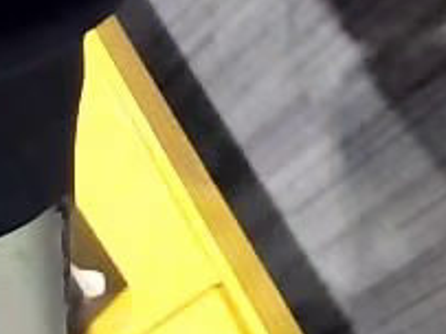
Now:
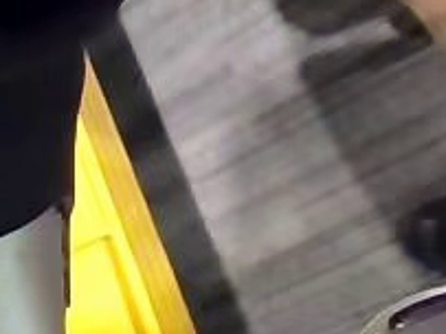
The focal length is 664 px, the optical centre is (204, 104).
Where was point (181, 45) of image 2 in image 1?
[253, 80]
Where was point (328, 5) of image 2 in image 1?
[396, 17]
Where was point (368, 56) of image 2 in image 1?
out of view
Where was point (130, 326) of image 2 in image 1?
out of view
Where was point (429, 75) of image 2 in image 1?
out of view
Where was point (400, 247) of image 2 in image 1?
out of view
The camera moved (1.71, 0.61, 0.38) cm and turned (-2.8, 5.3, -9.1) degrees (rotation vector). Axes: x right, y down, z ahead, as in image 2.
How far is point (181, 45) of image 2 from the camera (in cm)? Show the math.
Same point in image 1: (253, 80)
Lens distortion: small
Corrected for the turn = (253, 80) rotated by (2.8, -5.3, 9.1) degrees = (198, 51)
Shift in x = 198 - 181 = 17 px
Pixels from centre = 198 - 204 = -6 px
Depth = (focal length * move right - pixels from centre * move ahead) / shift = (664 * 1.71 - (-6) * 0.38) / 17 = (1135.44 - (-2.28)) / 17 = 1137.72 / 17 = 66.9 cm
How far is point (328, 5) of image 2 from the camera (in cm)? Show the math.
Same point in image 1: (396, 17)
Lens distortion: small
Corrected for the turn = (396, 17) rotated by (2.8, -5.3, 9.1) degrees = (346, 13)
Shift in x = 346 - 328 = 18 px
Pixels from centre = 346 - 204 = 142 px
Depth = (focal length * move right - pixels from centre * move ahead) / shift = (664 * 1.71 - 142 * 0.38) / 18 = (1135.44 - 53.96) / 18 = 1081.48 / 18 = 60.1 cm
